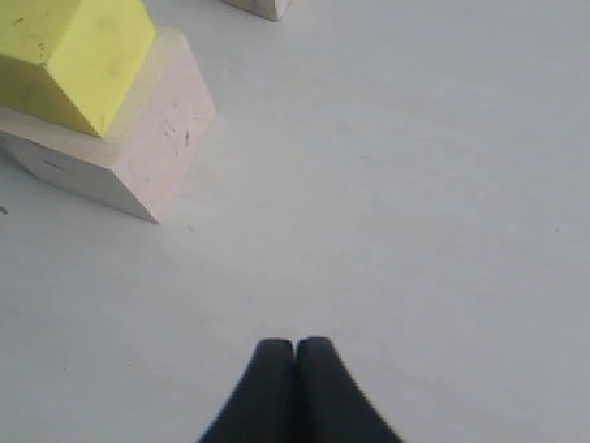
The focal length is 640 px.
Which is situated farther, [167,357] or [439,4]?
[439,4]

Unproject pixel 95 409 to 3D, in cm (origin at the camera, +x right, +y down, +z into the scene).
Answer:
(-10.3, 9.7, 33.4)

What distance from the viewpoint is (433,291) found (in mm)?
339

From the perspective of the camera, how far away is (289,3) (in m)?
0.409

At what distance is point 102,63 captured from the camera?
0.273m

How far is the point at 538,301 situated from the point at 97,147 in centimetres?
23.1

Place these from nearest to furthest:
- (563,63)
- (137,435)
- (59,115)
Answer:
(59,115) < (137,435) < (563,63)

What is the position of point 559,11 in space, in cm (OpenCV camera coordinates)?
(15.9, -12.7, 39.0)

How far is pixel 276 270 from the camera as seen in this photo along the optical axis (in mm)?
350

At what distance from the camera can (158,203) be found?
1.159 feet

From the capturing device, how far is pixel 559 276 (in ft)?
1.101

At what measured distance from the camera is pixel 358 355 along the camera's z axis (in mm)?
331

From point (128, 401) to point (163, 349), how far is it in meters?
0.031

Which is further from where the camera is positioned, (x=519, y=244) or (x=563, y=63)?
(x=563, y=63)

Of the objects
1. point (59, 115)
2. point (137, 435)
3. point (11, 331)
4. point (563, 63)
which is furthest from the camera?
point (563, 63)

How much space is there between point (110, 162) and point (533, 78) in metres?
0.244

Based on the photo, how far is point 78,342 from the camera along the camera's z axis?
0.347 meters

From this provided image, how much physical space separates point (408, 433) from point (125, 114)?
20.4 centimetres

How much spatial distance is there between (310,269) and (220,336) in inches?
2.36

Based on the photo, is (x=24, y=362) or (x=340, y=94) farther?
(x=340, y=94)

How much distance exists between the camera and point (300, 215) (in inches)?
14.17

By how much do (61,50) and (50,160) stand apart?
9.2cm

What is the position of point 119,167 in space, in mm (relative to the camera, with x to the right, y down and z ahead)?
(-82, -25, 298)
